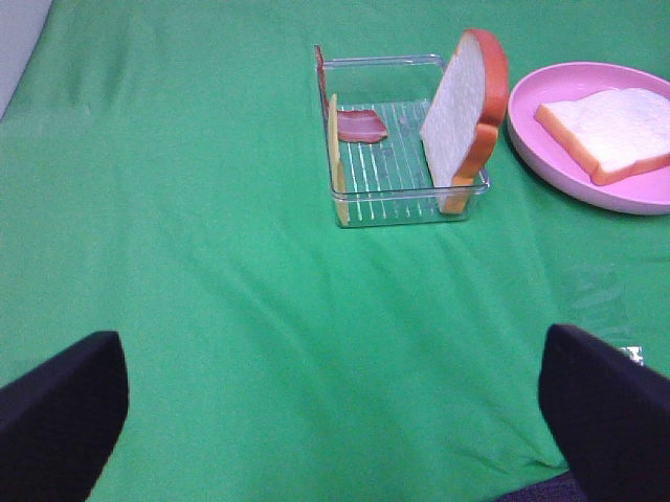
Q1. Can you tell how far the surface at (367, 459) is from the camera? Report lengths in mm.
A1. Roughly 339 mm.

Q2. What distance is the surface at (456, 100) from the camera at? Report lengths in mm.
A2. It's 440 mm away.

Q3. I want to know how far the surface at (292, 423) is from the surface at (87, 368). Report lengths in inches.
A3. That's roughly 10.7 in.

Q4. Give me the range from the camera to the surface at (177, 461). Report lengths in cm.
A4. About 33.6 cm from the camera.

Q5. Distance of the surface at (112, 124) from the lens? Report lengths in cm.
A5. It's about 54.0 cm away.

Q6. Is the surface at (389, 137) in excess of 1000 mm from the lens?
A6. No.

